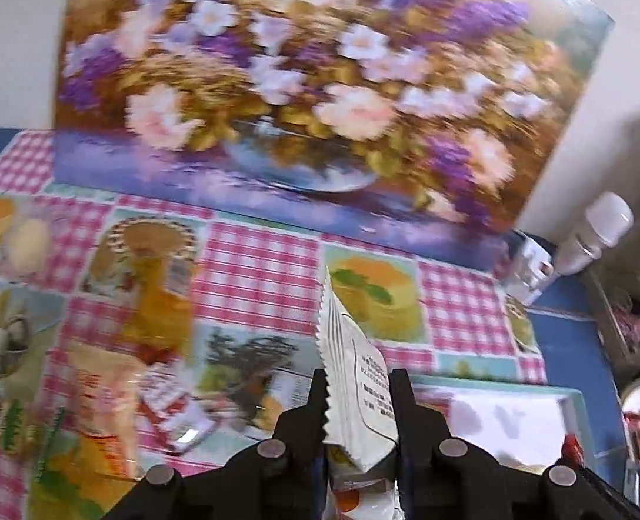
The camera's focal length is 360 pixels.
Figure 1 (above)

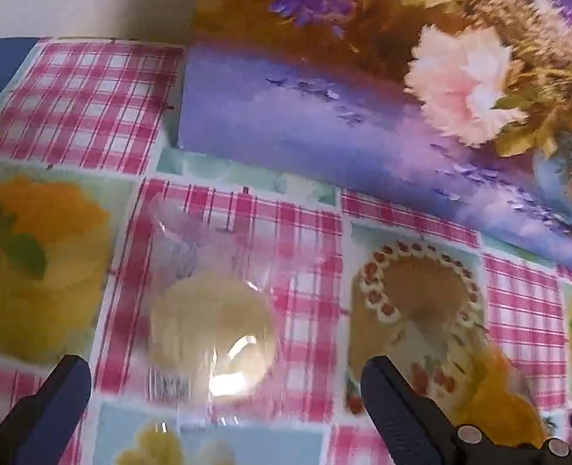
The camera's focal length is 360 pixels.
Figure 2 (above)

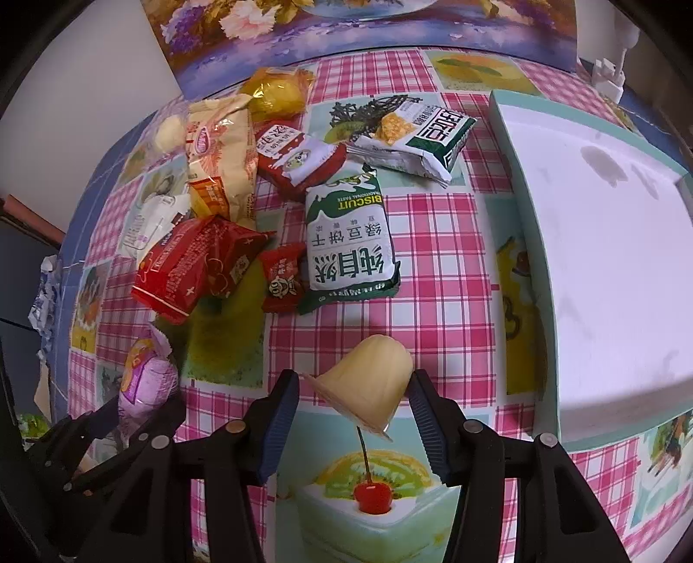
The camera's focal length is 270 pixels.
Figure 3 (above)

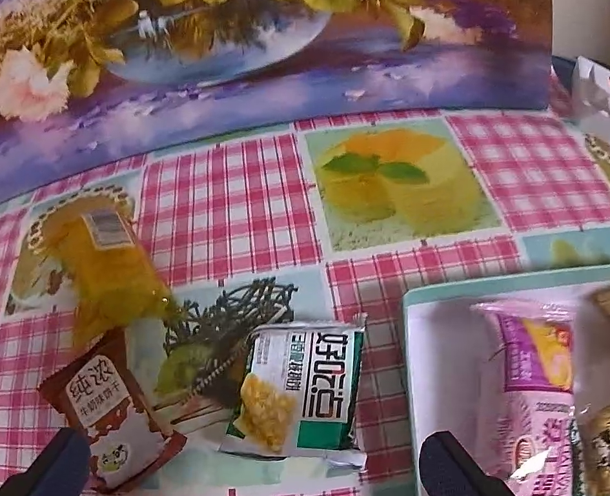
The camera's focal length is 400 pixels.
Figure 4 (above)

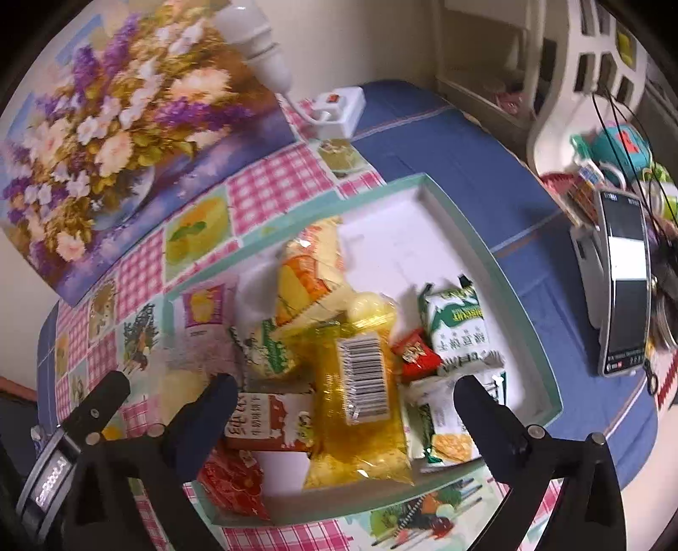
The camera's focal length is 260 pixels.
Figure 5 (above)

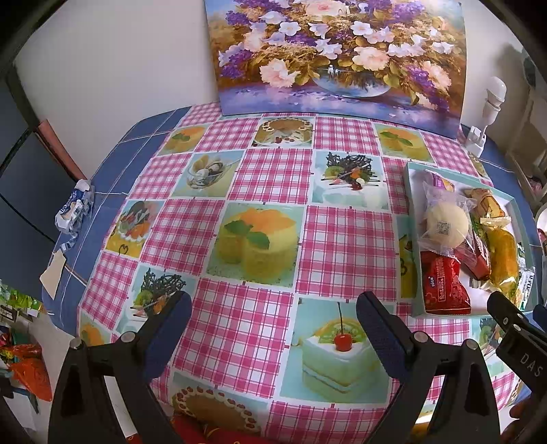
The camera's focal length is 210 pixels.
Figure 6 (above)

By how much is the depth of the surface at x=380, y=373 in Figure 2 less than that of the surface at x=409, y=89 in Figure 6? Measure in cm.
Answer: 19.7 cm.
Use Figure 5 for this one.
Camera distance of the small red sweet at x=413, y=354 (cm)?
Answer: 16.2 cm.
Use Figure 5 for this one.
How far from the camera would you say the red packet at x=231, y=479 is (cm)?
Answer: 14.3 cm.
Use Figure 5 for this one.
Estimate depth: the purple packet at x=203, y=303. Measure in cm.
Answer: 19.7 cm.
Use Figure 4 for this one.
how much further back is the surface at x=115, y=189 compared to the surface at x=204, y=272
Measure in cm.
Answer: 5.5 cm.
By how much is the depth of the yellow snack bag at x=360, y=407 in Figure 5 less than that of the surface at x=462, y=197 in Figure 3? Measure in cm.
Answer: 2.1 cm.
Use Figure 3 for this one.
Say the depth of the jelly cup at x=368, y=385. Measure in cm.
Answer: 10.2 cm.
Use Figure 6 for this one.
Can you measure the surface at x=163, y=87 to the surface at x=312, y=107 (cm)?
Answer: 50.8 cm.
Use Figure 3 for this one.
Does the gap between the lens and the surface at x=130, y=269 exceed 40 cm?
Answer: No.
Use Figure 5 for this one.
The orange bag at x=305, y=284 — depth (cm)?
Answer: 16.2 cm.
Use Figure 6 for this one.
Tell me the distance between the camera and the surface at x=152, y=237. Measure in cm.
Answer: 30.6 cm.
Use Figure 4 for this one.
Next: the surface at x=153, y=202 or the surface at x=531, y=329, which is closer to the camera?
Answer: The surface at x=531, y=329.
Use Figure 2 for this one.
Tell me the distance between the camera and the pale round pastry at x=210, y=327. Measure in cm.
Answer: 13.5 cm.
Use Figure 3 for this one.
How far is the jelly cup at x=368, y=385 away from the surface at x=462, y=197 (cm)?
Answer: 12.3 cm.
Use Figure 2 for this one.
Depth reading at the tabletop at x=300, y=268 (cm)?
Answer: 20.1 cm.
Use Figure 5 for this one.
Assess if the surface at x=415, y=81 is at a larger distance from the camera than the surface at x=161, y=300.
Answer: Yes.
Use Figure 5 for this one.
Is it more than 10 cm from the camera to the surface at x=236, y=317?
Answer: Yes.
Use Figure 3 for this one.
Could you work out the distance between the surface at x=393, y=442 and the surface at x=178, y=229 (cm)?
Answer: 17.5 cm.
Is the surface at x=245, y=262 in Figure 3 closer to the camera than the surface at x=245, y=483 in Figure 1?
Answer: No.
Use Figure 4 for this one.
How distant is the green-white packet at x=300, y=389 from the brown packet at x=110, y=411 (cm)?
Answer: 9.6 cm.
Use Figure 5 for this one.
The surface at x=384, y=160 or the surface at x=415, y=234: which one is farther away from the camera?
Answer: The surface at x=384, y=160.
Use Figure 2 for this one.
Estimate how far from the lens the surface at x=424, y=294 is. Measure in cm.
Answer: 21.9 cm.
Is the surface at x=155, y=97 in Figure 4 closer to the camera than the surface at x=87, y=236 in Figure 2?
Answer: No.
